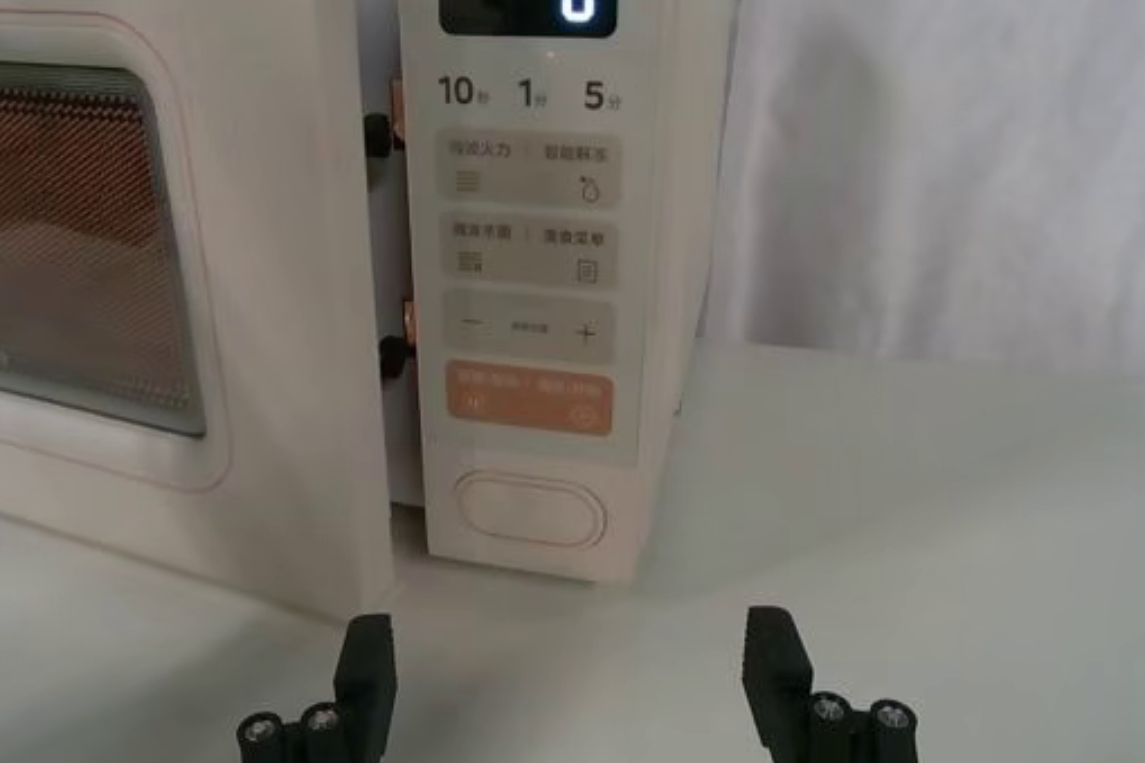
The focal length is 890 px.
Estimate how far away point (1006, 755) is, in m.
0.277
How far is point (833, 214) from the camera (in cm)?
59.5
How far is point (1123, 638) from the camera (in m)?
0.324
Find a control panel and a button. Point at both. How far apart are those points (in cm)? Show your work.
Control panel: at (534, 203), depth ≈ 27.6 cm
Button: at (529, 509), depth ≈ 32.3 cm
Offset across the image ≈ 10.4 cm
Depth offset = 32.3 - 27.6 = 4.7 cm
Straight-line distance = √(offset across the image² + depth offset²) = √(10.4² + 4.7²) = 11.4 cm
